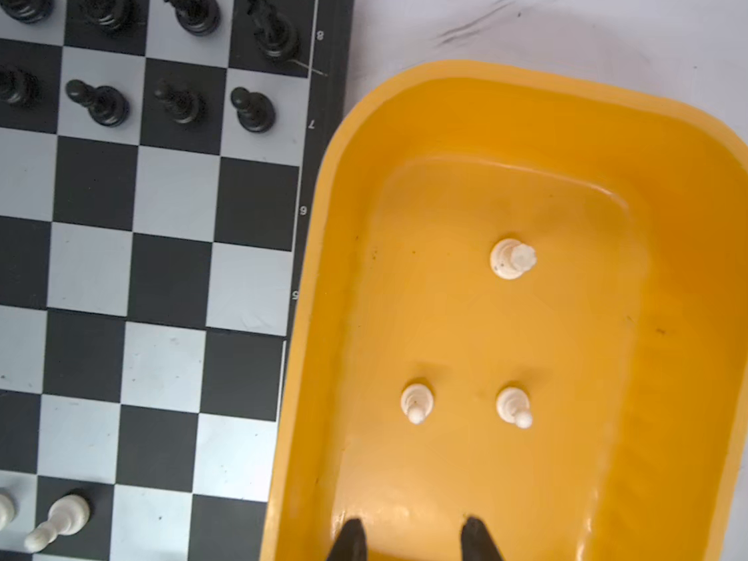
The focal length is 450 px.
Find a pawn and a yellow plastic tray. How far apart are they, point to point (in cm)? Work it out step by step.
Pawn: at (254, 105), depth ≈ 18.0 cm
Yellow plastic tray: at (476, 153), depth ≈ 21.0 cm
Gap across the image ≈ 9.4 cm
Depth gap = 21.0 − 18.0 = 3.0 cm
Distance = √(gap across the image² + depth gap²) = √(9.4² + 3.0²) = 9.9 cm
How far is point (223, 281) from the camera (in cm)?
20.0
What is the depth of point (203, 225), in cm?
19.9
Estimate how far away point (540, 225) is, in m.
0.216
